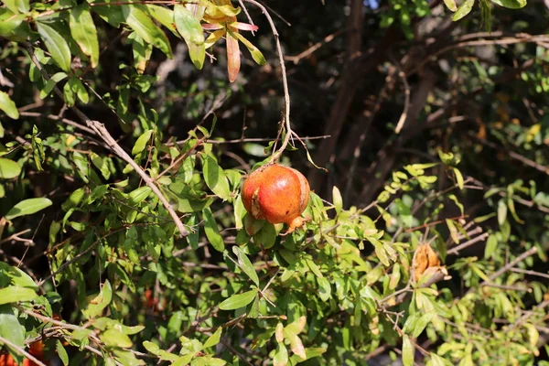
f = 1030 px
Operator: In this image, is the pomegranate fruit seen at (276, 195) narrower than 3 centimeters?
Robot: No.
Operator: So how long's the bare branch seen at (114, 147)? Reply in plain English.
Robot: close to 26.5 centimeters
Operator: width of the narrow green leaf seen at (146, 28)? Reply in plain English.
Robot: Just about 1.8 centimeters.
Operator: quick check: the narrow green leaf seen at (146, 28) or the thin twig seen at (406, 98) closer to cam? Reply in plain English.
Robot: The narrow green leaf sits closer.
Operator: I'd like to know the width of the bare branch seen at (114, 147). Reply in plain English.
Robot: Maybe 0.8 centimeters.
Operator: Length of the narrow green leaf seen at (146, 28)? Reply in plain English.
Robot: 6.5 centimeters or so.
